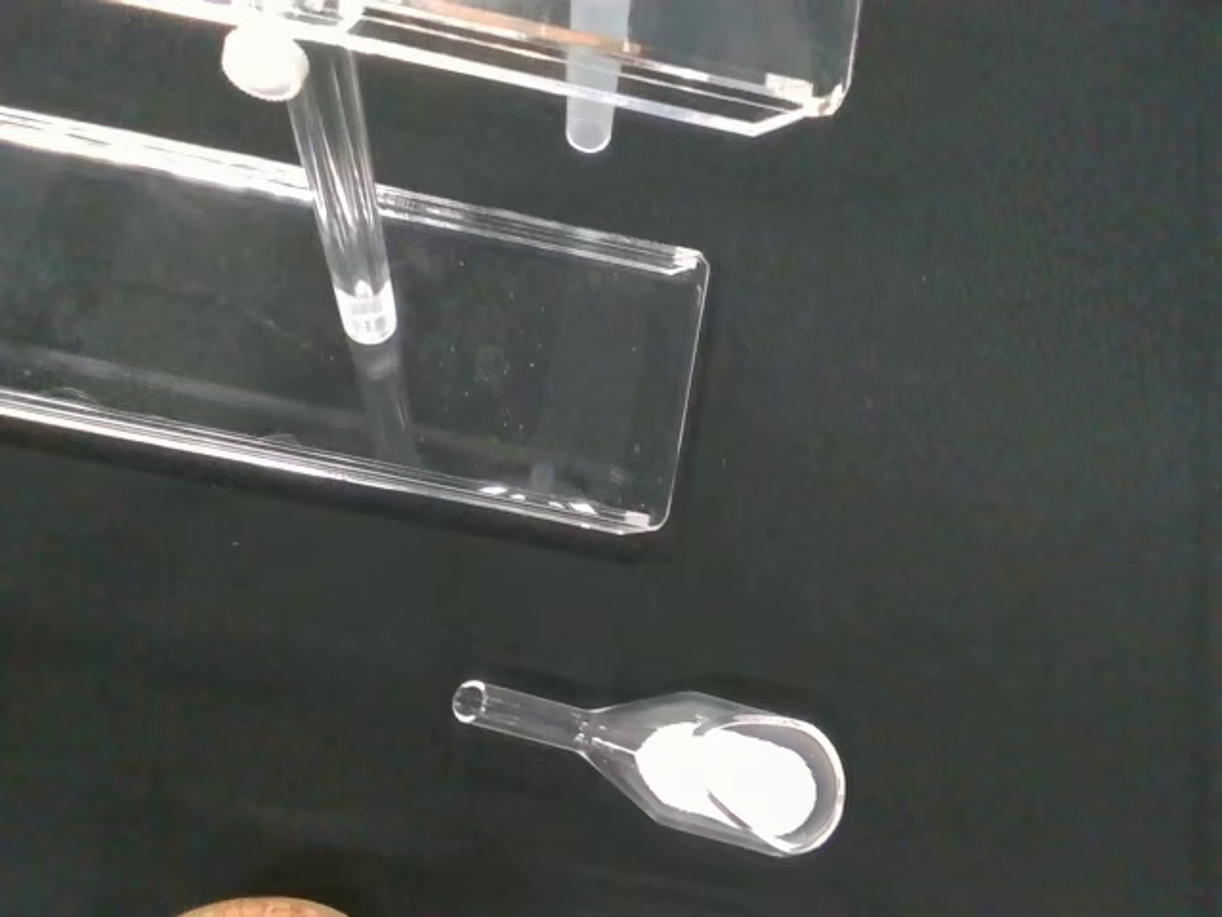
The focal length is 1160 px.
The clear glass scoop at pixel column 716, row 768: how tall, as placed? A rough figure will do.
16mm
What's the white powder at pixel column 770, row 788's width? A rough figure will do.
23mm
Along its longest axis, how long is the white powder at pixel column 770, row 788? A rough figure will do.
49mm
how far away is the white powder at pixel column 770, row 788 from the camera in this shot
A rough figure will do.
315mm
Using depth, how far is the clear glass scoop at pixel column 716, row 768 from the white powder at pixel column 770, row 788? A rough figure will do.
15mm
